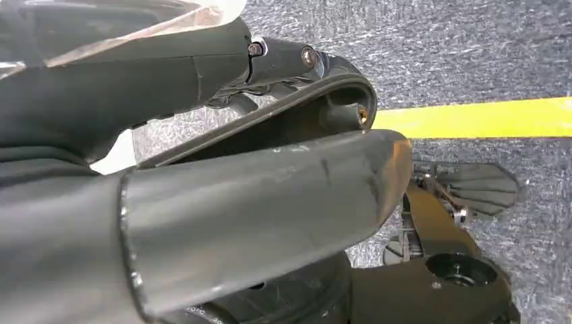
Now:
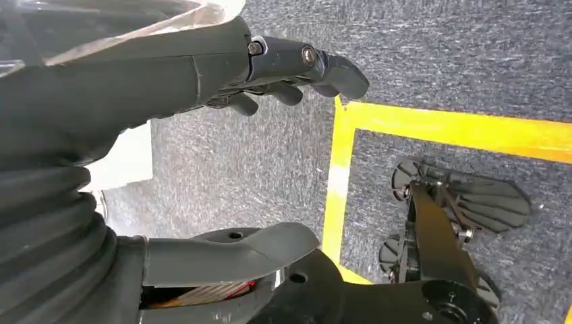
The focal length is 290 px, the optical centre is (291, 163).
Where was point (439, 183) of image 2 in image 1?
[427, 176]
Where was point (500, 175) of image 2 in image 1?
[483, 159]
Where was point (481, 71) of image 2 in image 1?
[446, 65]
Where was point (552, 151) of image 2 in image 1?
[525, 128]
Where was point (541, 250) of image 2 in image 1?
[537, 225]
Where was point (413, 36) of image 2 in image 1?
[378, 44]
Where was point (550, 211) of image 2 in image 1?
[536, 185]
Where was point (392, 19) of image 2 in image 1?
[356, 32]
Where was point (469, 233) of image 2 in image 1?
[464, 213]
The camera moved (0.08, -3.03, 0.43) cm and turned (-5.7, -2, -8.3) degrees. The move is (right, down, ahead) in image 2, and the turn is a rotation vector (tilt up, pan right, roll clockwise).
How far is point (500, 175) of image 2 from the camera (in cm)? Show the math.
Match in image 1: (483, 159)
Lens distortion: small
Corrected for the turn = (483, 159) rotated by (5.7, 2, 8.3) degrees = (499, 159)
Parallax in y = 159 - 175 = -16 px
Pixels from centre = 159 - 163 = -4 px
Depth = (focal length * move down - pixels from centre * move ahead) / parallax = (290 * (-3.03) - (-4) * 0.43) / (-16) = (-878.7 - (-1.72)) / (-16) = -876.98 / (-16) = 54.8 cm
